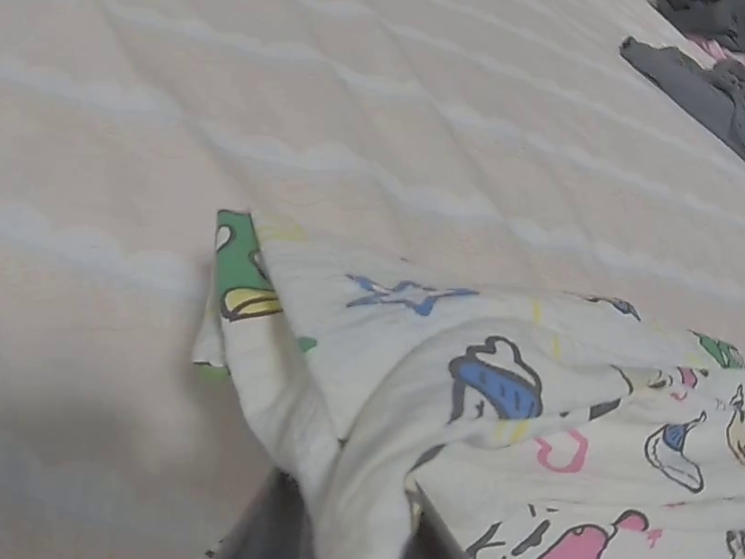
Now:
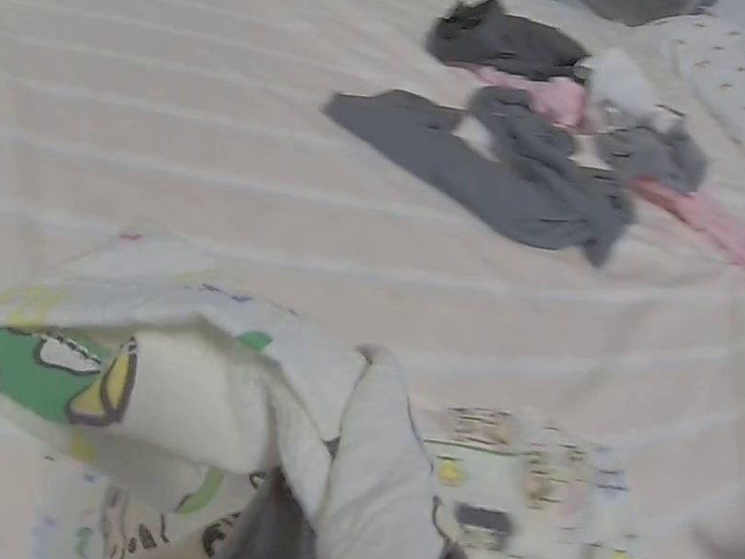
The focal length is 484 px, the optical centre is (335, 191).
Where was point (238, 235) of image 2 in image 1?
[627, 163]
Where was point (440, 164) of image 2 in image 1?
[736, 122]
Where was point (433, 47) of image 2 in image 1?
[667, 16]
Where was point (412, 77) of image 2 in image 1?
[668, 39]
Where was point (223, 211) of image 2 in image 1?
[604, 137]
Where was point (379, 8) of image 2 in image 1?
out of view
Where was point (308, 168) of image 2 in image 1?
[642, 108]
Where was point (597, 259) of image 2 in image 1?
out of view
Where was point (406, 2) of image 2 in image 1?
out of view
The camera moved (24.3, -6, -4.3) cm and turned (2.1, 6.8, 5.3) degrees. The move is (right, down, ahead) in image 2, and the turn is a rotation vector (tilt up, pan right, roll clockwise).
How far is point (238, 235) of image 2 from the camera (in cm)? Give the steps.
In image 1: (627, 163)
Lens distortion: too large to triangulate
Estimated depth ≈ 37.8 cm
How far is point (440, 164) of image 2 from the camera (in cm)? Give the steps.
In image 1: (736, 122)
Lens distortion: too large to triangulate
Estimated depth ≈ 49.4 cm
